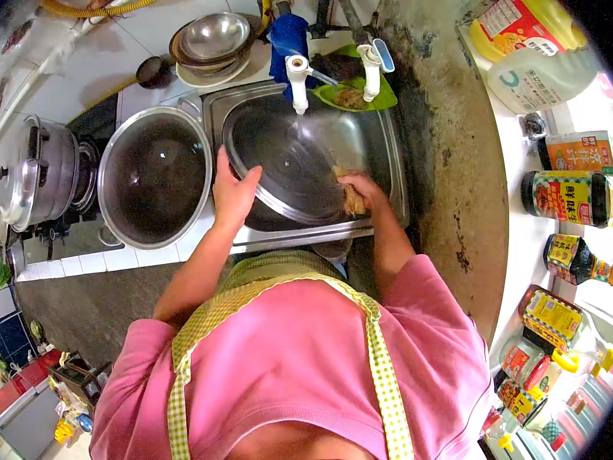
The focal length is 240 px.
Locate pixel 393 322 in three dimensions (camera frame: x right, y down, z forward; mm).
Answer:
(84, 86, 201)

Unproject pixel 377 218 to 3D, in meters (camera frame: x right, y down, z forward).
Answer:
(0.149, -0.024, 0.480)

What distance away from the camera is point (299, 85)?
0.315 meters

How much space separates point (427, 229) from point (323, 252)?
1.920 feet

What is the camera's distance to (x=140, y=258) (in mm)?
558

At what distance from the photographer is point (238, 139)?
0.462 meters

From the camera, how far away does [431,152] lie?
17.01 inches

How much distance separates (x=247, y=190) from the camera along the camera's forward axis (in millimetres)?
341

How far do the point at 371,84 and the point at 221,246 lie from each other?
330mm

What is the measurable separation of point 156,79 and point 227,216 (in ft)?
1.613

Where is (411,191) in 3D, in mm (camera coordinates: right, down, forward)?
(265, -97, 546)

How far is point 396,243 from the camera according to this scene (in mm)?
429

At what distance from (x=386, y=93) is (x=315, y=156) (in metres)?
0.264

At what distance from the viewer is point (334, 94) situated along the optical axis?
20.61 inches

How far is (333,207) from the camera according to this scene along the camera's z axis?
20.01 inches

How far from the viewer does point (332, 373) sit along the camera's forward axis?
167 millimetres
